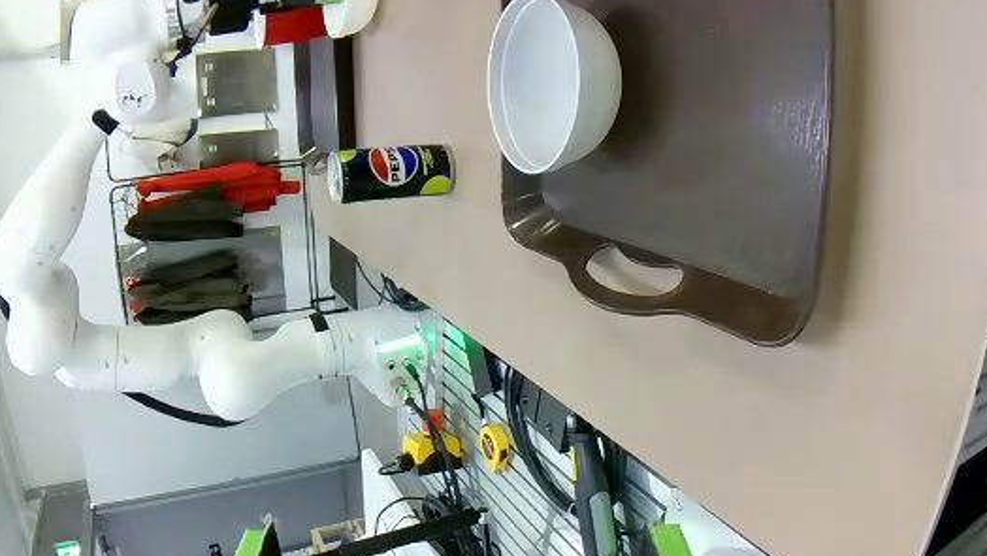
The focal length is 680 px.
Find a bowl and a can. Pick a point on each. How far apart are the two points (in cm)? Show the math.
Bowl: at (552, 59), depth ≈ 41.3 cm
Can: at (381, 172), depth ≈ 61.8 cm
Gap in the image plane ≈ 13.2 cm
Depth gap = 61.8 - 41.3 = 20.5 cm
Straight-line distance = sqrt(gap in the image plane^2 + depth gap^2) = sqrt(13.2^2 + 20.5^2) = 24.4 cm
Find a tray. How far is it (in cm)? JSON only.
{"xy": [703, 181], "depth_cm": 34.5}
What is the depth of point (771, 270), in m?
0.313
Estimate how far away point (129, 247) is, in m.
4.148
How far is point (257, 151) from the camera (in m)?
4.163
